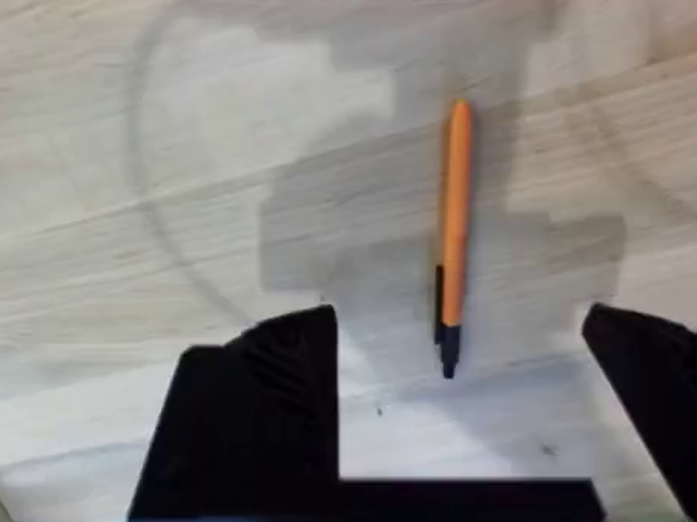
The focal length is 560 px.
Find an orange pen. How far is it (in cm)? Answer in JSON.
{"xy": [450, 270], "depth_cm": 28.8}
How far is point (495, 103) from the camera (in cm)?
26.5
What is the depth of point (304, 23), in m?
0.26
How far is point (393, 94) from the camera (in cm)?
26.6
